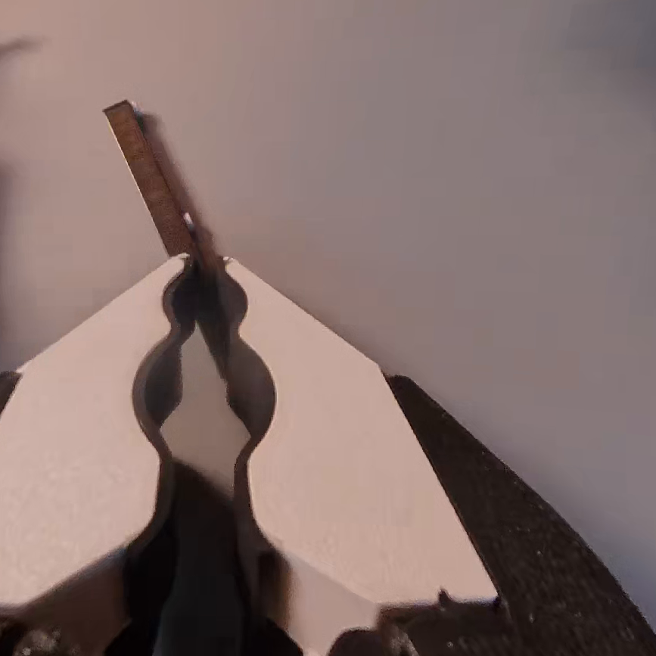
[INFO] front-most of pixel x=371, y=434, pixel x=403, y=315: Pixel x=371, y=434.
[INFO] closer to camera (pixel x=312, y=569 vs pixel x=209, y=452): Pixel x=312, y=569.
[INFO] pixel x=311, y=85 camera distance: 18 centimetres.
[INFO] additional distance pixel x=622, y=189 beyond pixel x=308, y=333: 6 centimetres.
[INFO] point-to-point distance pixel x=209, y=452–pixel x=371, y=434: 7 centimetres.
[INFO] measured distance pixel x=312, y=569 to pixel x=308, y=333: 5 centimetres.
[INFO] point-to-point distance pixel x=403, y=315–pixel x=311, y=85: 7 centimetres.
